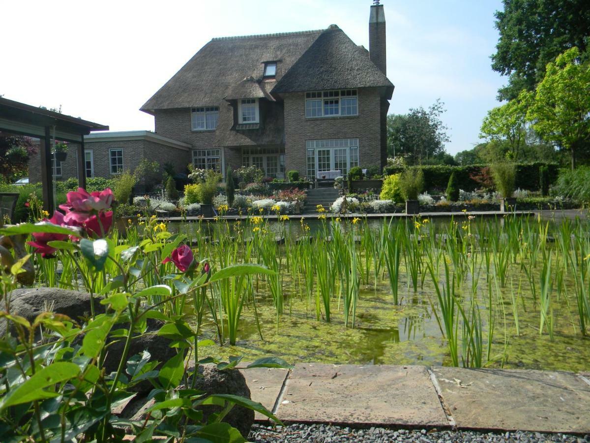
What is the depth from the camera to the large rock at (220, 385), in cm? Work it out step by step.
Edge pixels: (199, 366), (245, 437)
Real span parallel to the image plane ≈ 26.2 cm
Apparent span = √((245 - 199)² + (437 - 366)²) = 85 px
Focal length ≈ 480 px
Distance = focal length × real span / apparent span = 480 × 26.2 / 85 = 148.0 cm
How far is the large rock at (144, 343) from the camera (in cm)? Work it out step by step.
Edge pixels: (104, 361), (176, 351)
Real span parallel to the image plane ≈ 26.1 cm
Apparent span = √((176 - 104)² + (361 - 351)²) = 73 px
Distance = focal length × real span / apparent span = 480 × 26.1 / 73 = 171.6 cm
